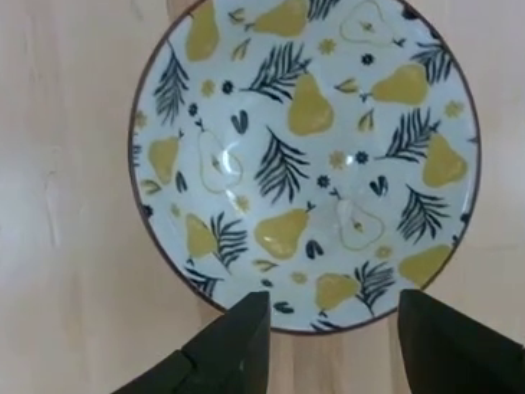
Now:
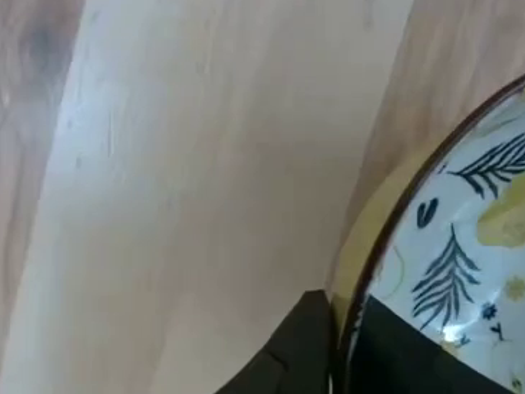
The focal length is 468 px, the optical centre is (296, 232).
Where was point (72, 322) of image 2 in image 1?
[6, 290]
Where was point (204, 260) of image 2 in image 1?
[87, 212]
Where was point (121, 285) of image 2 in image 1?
[32, 250]
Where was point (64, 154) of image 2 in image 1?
out of view
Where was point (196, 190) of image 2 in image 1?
[61, 164]
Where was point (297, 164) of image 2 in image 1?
[127, 122]
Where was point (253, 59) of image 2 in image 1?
[66, 61]
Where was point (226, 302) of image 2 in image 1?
[115, 238]
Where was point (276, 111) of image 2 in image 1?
[97, 90]
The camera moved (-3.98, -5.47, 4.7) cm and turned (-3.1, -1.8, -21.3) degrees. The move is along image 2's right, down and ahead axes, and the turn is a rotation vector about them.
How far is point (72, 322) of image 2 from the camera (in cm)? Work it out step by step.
Match in image 1: (6, 290)
Lens distortion: small
With the camera's turn undone = (6, 290) rotated by (3.1, 1.8, 21.3) degrees = (29, 160)
Parallax in y = 160 - 322 = -162 px
Pixels from centre = 160 - 232 = -72 px
Depth = (focal length * move down - pixels from centre * move ahead) / parallax = (468 * (-5.47) - (-72) * 4.7) / (-162) = (-2559.96 - (-338.4)) / (-162) = -2221.56 / (-162) = 13.7 cm
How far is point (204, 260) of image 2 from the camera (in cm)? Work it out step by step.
Match in image 1: (87, 212)
Lens distortion: small
With the camera's turn undone = (87, 212) rotated by (3.1, 1.8, 21.3) degrees = (128, 116)
Parallax in y = 116 - 260 = -144 px
Pixels from centre = 116 - 232 = -116 px
Depth = (focal length * move down - pixels from centre * move ahead) / parallax = (468 * (-5.47) - (-116) * 4.7) / (-144) = (-2559.96 - (-545.2)) / (-144) = -2014.76 / (-144) = 14.0 cm
